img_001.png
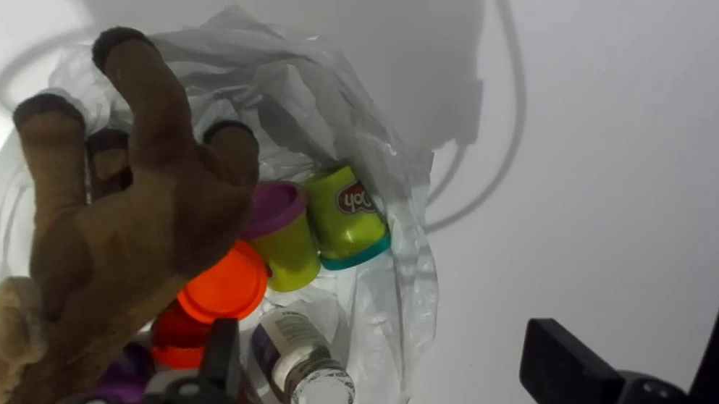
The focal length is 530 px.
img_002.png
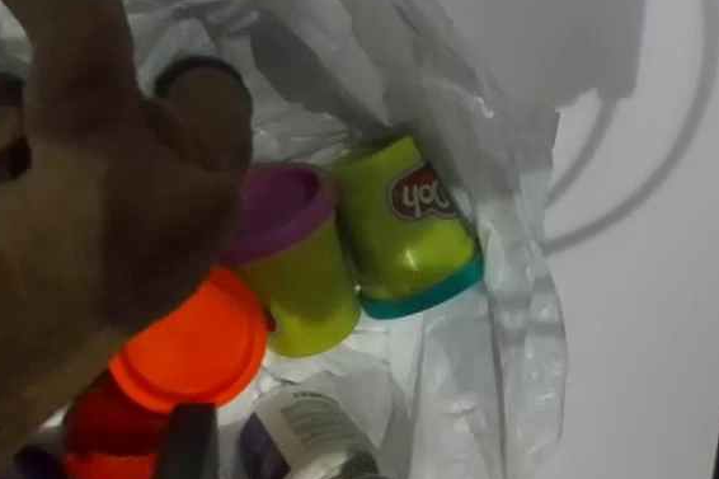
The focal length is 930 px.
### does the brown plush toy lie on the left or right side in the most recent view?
left

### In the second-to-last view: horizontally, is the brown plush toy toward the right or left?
left

